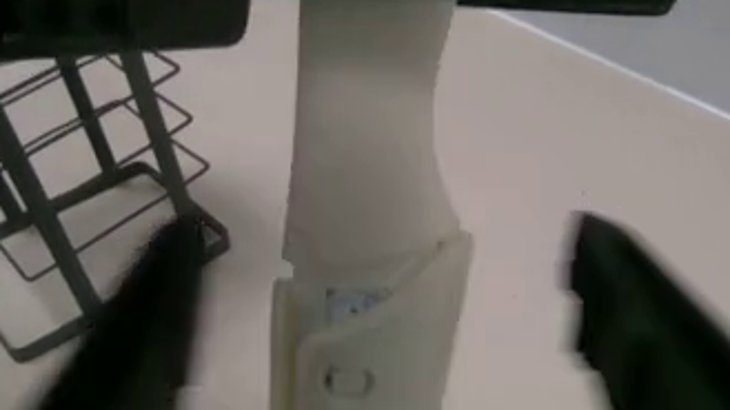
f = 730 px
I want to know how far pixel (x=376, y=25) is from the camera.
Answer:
Roughly 9.8 centimetres.
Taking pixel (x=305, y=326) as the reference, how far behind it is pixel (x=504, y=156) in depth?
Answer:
Roughly 39.6 centimetres.
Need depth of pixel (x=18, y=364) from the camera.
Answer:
Roughly 38.0 centimetres.
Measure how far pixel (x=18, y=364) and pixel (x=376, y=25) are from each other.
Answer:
Roughly 35.8 centimetres.
